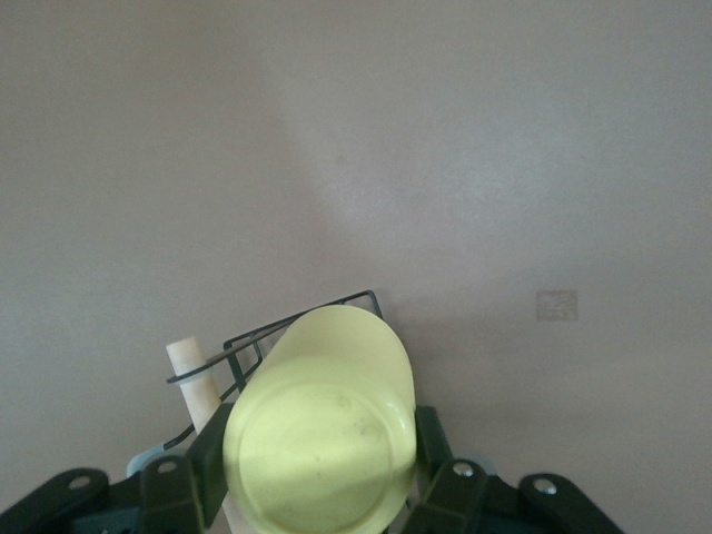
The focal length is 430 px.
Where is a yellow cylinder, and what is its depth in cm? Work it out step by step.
Location: (319, 442)
Edge pixels: (229, 419), (413, 419)
Apparent span = 413 − 229 = 184 px
Real span ≈ 5.3 cm
Distance from the camera = focal length × real span / apparent span = 430 × 5.3 / 184 = 12.4 cm
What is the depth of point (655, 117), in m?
0.310
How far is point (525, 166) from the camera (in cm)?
32.4
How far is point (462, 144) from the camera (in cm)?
33.1
